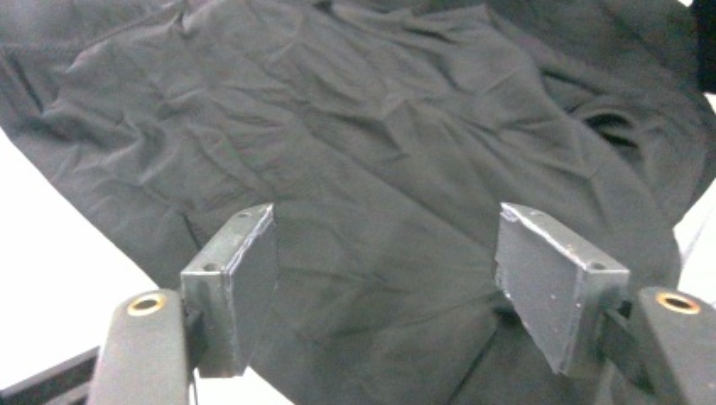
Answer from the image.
<question>What's the distance to the spot at pixel <102, 100> from the camera position?</question>
<answer>192 millimetres</answer>
<question>Of the spot at pixel <385, 43> and the spot at pixel <598, 232>, which is a longer way from the camera?</question>
<answer>the spot at pixel <385, 43></answer>
<question>Where along the depth axis is the spot at pixel <608, 102>, counting from the camera?</question>
<answer>199 millimetres</answer>
<question>Please tell me the depth of the spot at pixel <124, 269> as seen from the camera.</question>
<answer>144 millimetres</answer>
<question>Report the depth value at the spot at pixel <120, 248>.</question>
<answer>148 millimetres</answer>
<question>What's the range from the camera to the spot at pixel <569, 340>?</question>
<answer>72 millimetres</answer>
